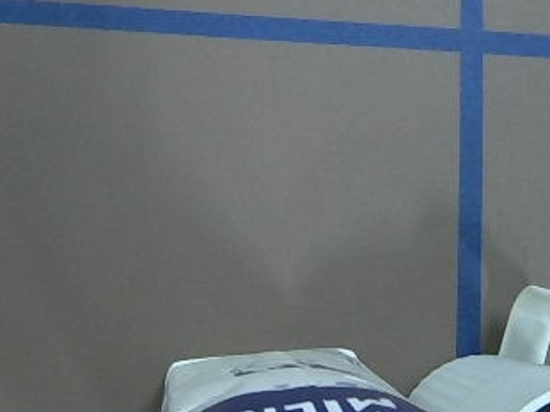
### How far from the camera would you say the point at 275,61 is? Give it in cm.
The depth is 33.6 cm.

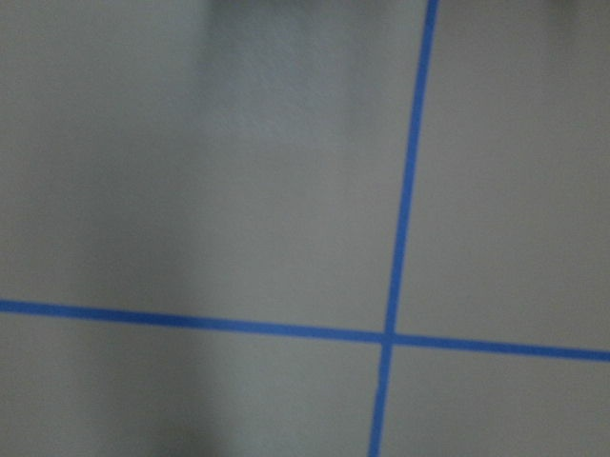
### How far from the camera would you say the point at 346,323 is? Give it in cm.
The depth is 37.9 cm.

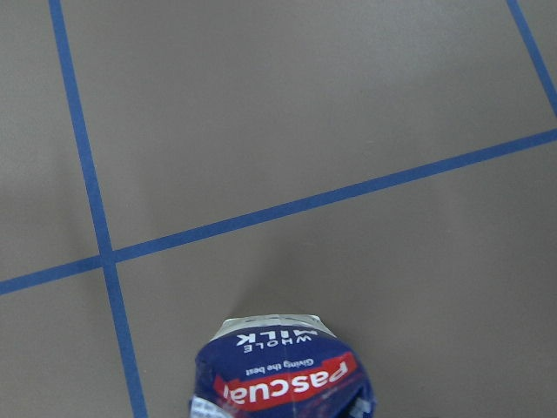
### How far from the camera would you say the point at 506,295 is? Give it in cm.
The depth is 32.2 cm.

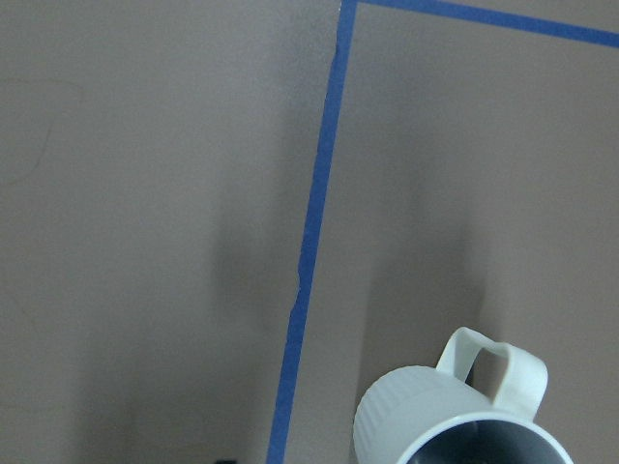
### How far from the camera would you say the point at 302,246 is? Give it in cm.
The depth is 27.2 cm.

